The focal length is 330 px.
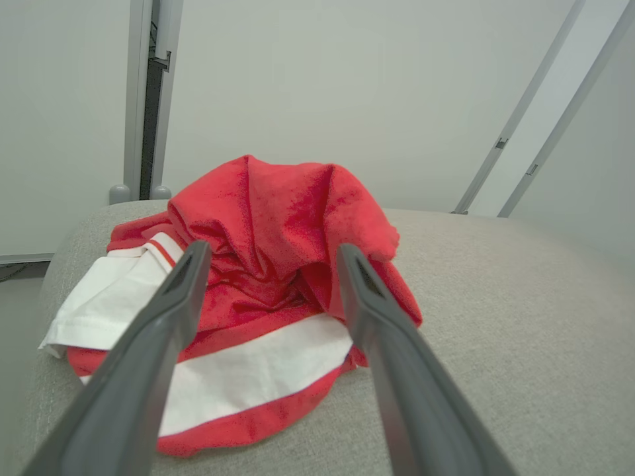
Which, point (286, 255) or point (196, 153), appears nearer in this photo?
point (286, 255)

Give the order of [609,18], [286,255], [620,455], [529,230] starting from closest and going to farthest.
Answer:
[286,255]
[620,455]
[529,230]
[609,18]

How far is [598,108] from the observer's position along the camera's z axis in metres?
0.870

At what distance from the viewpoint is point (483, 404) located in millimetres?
256

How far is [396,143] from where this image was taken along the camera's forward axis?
0.902m

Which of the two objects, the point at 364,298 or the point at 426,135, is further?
the point at 426,135

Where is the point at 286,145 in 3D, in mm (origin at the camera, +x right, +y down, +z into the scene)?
(-72, -211, 733)

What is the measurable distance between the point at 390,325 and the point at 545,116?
117.2 centimetres

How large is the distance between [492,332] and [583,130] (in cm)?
84.9

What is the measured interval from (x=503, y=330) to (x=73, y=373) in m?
0.382

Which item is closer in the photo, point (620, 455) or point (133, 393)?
point (133, 393)

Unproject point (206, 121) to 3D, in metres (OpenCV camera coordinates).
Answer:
(-0.219, -0.228, 0.612)

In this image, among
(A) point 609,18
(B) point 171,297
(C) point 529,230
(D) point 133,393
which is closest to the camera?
(D) point 133,393

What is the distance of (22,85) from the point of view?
43.1 cm

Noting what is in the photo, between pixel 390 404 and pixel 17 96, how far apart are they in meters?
0.654

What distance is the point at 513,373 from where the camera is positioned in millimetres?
300

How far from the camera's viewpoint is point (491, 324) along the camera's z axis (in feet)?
1.159

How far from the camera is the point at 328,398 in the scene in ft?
0.710

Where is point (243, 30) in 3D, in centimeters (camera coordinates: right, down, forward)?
(-13.0, -36.7, 55.4)

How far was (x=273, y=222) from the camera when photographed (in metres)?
0.173

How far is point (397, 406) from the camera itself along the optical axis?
64 mm

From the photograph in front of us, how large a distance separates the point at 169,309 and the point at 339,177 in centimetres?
11.4

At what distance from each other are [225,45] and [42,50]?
28.6cm
